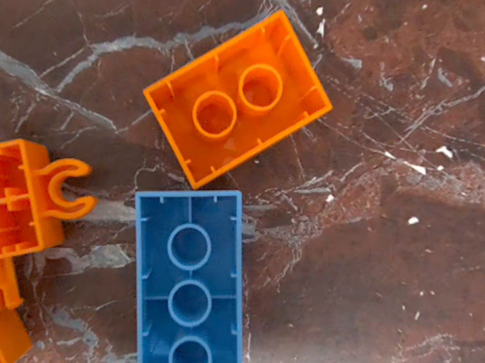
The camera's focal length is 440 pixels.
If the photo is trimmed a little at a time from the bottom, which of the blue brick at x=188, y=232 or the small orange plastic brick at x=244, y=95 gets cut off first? the blue brick
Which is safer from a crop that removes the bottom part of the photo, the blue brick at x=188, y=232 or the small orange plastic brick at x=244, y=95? the small orange plastic brick
